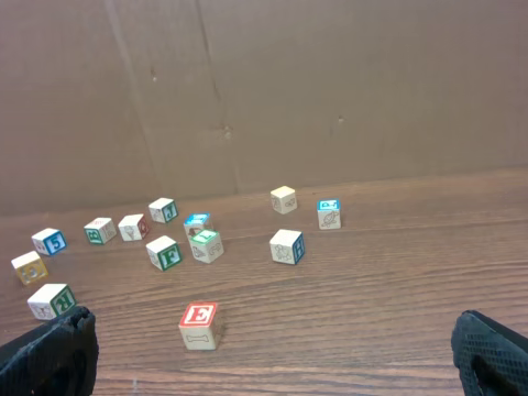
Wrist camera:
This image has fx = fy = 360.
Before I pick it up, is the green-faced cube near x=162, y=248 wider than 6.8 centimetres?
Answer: no
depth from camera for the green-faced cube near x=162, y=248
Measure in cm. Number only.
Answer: 45.6
